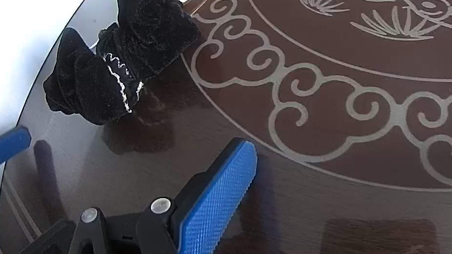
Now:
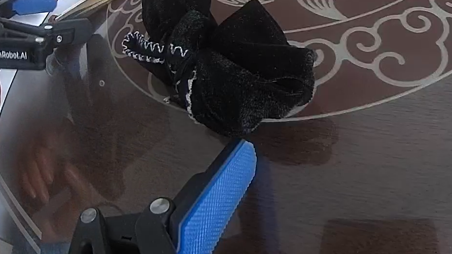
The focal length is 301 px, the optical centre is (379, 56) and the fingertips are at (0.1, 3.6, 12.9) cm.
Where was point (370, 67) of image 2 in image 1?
out of view
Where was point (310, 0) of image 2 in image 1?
out of view
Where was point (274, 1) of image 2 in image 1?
[434, 38]
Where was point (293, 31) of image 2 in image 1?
out of view
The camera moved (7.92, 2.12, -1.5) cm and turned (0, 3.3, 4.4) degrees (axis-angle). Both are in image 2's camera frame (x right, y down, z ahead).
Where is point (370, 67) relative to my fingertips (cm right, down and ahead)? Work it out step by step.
Match in image 1: out of view, so can't triangulate
Estimated depth ≈ 13.8 cm
Right of the camera = (x − centre x) × depth / focal length = (370 − 379) × 13.8 / 301 = -0.4 cm
Down from the camera = (y − centre y) × depth / focal length = (67 − 56) × 13.8 / 301 = 0.5 cm
Offset = (right, down, depth) − fingertips = (-0.4, 0.5, 13.8) − (0.1, 3.6, 12.9) = (-0.5, -3.1, 0.9) cm
Between the fingers? no
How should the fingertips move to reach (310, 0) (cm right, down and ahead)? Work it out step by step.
Match in image 1: out of view, so can't triangulate
Estimated depth ≈ 16.5 cm
Right of the camera ≈ -3.9 cm
Down from the camera ≈ -3.2 cm
Offset = (right, down, depth) − fingertips = (-3.9, -3.2, 16.5) − (0.1, 3.6, 12.9) = (-4.0, -6.8, 3.6) cm
Between the fingers? no
